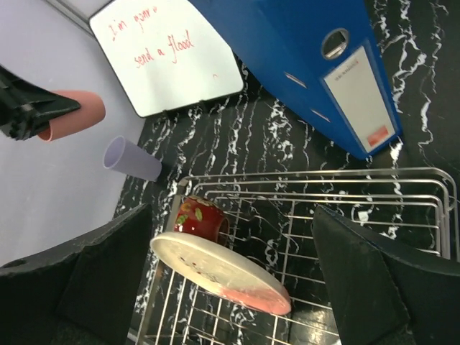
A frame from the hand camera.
Should a person facing the camera turn left to look at the rack at [407, 205]? -> yes
Imagine arms parked at each side of the frame. Which arm, left or right, would need to stretch less to reach the cup? -> left
